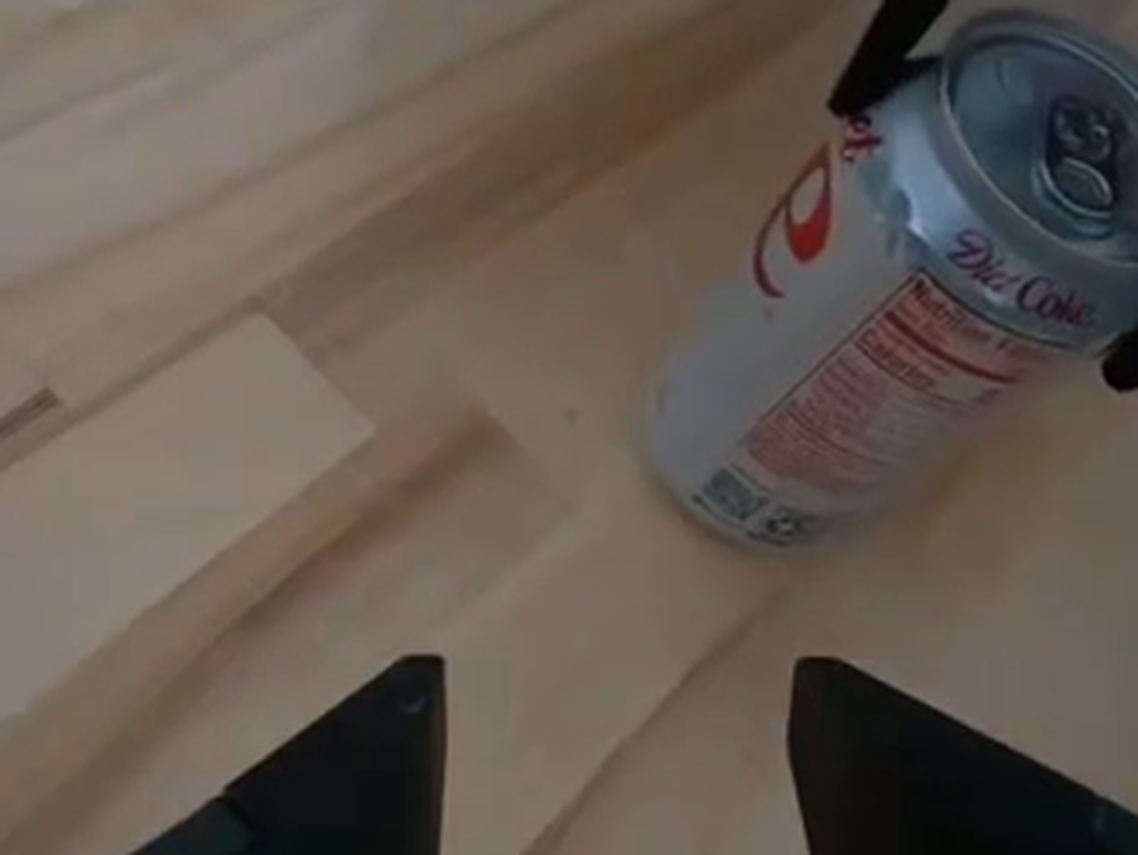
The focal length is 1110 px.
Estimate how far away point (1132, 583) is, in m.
0.316
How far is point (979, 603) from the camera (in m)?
0.297
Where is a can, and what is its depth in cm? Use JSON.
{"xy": [924, 285], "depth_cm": 18.6}
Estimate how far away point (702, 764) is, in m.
0.257
